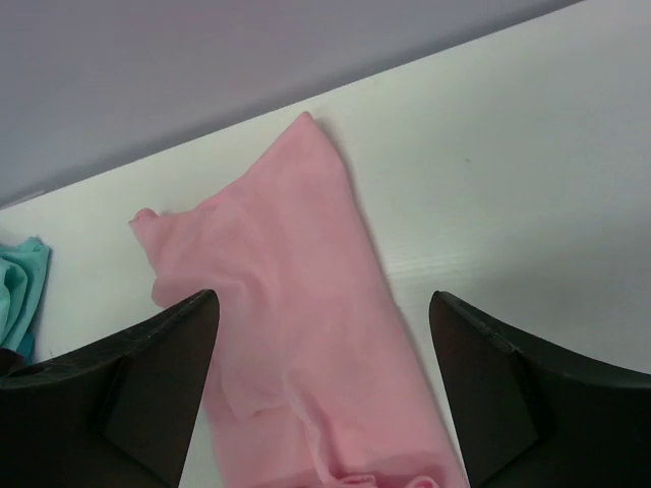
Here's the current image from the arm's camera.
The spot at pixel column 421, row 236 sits 30.0 centimeters from the camera.
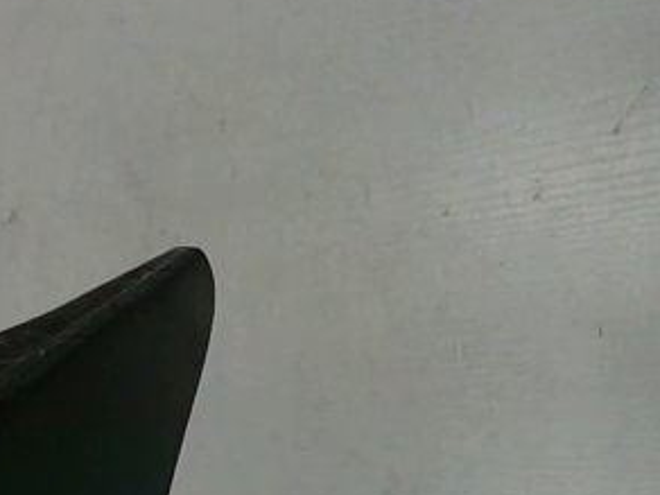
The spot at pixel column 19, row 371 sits 10.0 centimeters from the camera.
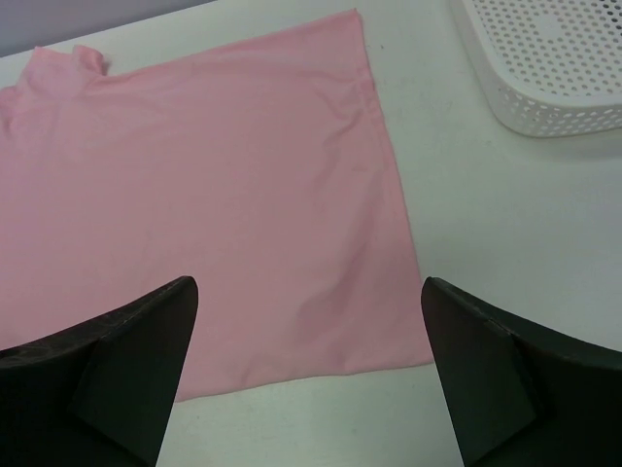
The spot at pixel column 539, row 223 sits 36.9 centimeters from the camera.
